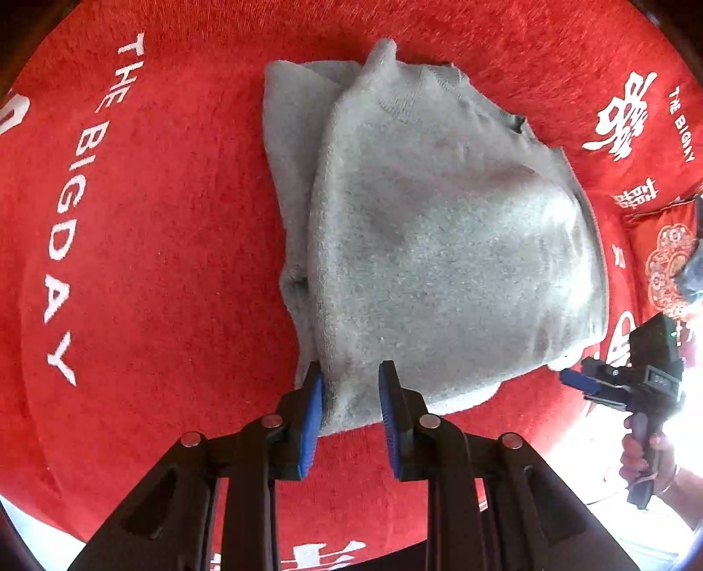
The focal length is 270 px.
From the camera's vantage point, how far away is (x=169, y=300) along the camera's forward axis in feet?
0.463

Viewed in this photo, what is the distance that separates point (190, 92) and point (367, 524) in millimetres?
401

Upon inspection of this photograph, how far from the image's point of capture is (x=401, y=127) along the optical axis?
182 mm

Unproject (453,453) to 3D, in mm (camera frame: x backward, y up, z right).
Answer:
(-64, -45, 29)

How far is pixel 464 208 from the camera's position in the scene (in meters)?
0.169

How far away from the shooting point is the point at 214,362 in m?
0.149

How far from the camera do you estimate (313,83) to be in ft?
0.524

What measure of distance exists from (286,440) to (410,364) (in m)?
0.098

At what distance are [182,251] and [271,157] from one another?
0.084 meters

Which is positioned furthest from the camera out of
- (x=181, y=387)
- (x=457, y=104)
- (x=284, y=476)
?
(x=457, y=104)

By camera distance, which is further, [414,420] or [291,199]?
[291,199]

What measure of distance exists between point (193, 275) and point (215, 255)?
0.061ft

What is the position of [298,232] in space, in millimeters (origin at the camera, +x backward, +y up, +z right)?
(-159, 39, -34)

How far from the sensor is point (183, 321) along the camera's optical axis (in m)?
0.144

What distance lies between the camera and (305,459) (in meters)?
0.073

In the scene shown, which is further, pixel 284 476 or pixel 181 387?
pixel 181 387

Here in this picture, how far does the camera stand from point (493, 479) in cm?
6.1

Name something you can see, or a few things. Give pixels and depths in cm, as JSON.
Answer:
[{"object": "red cloth", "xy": [154, 245], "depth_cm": 13.6}, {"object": "folded grey sweater", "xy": [439, 245], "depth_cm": 16.7}]
